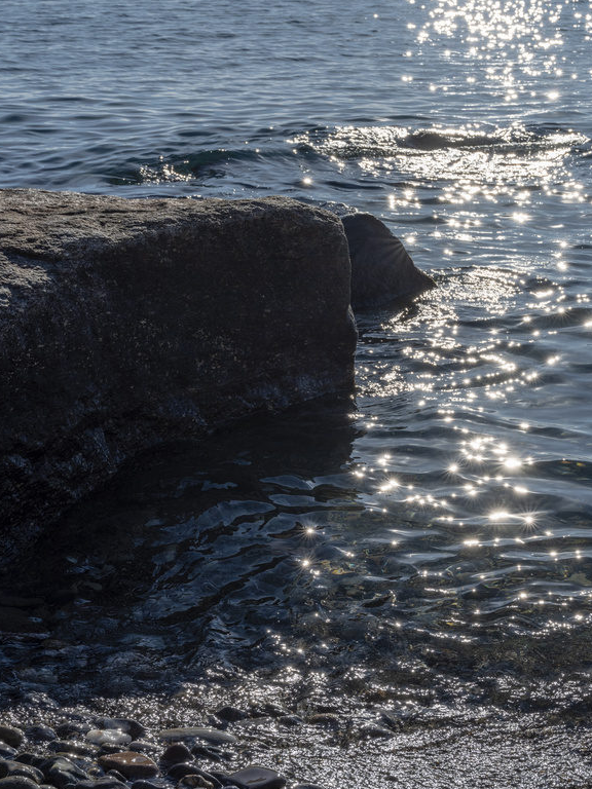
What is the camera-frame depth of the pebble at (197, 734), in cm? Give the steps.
Opposite edges: (157, 734), (235, 737)
Physical size parallel to the image plane ≈ 27.8 cm
Size in the image = √((235 − 157)² + (737 − 734)²) = 78 px
Focal length ≈ 930 px
Distance from the camera = focal length × physical size / size in the image = 930 × 27.8 / 78 = 331.5 cm
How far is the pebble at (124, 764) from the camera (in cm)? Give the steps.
Opposite edges: (99, 764), (157, 764)
Physical size parallel to the image plane ≈ 19.0 cm
Size in the image = 157 − 99 = 58 px
Distance from the camera = focal length × physical size / size in the image = 930 × 19.0 / 58 = 304.7 cm
